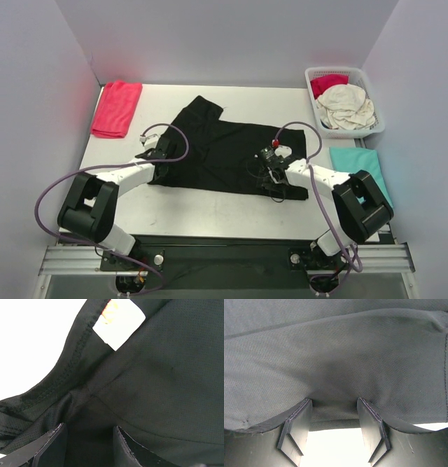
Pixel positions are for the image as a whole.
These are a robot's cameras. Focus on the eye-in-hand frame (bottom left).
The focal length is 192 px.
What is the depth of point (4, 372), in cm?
13.9
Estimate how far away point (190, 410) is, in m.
0.140
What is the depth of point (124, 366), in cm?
13.2
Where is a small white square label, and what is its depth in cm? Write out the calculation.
Pixel: (118, 320)
Edge pixels: (102, 339), (133, 303)
Size in the image = sqrt((133 - 102)**2 + (339 - 303)**2) = 48 px
Actual size ~ 3.0 cm
Distance = focal length * actual size / size in the image = 192 * 3.0 / 48 = 12.0 cm
